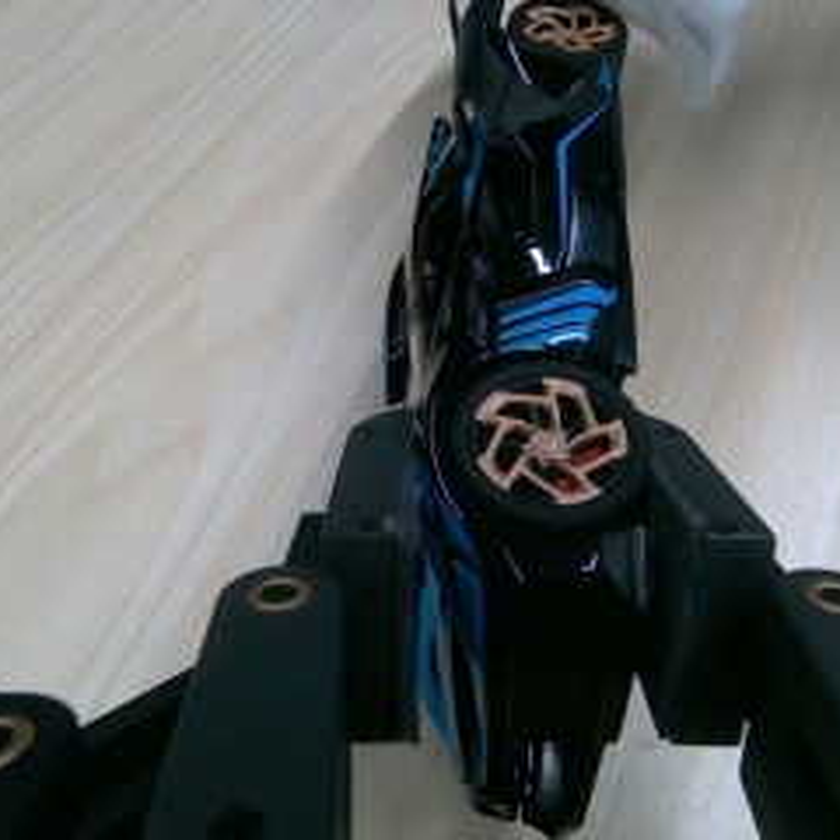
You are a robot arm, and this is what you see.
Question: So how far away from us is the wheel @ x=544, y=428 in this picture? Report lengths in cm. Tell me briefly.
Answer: The wheel @ x=544, y=428 sits 8.0 cm from the camera.

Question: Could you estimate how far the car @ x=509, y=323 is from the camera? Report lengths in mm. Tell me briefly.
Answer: Along the camera's viewing axis, the car @ x=509, y=323 is 87 mm out.

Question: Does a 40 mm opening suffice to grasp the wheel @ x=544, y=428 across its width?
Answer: yes

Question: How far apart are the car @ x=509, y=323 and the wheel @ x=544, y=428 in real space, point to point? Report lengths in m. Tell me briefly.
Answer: A string stretched from the car @ x=509, y=323 to the wheel @ x=544, y=428 would measure 0.015 m.

